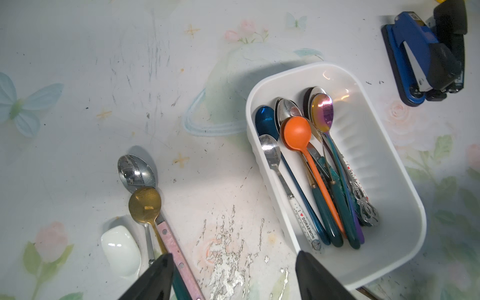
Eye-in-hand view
The distance from the fingertips to the white storage box at x=384, y=181 is 24.1 centimeters.
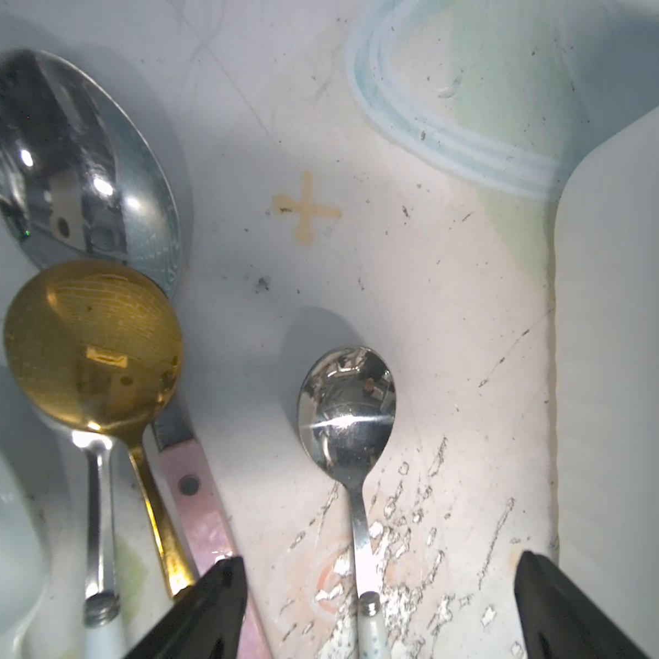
The distance from the fingertips to the gold spoon at x=93, y=341 is 9.3 centimeters.
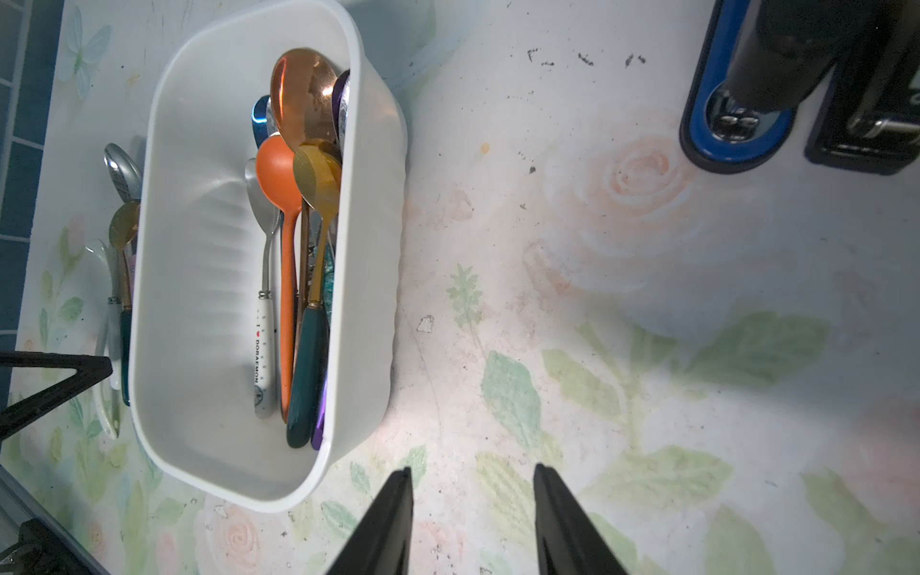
The distance from the fingertips to the white storage box at x=199, y=249 is 23.7 centimeters.
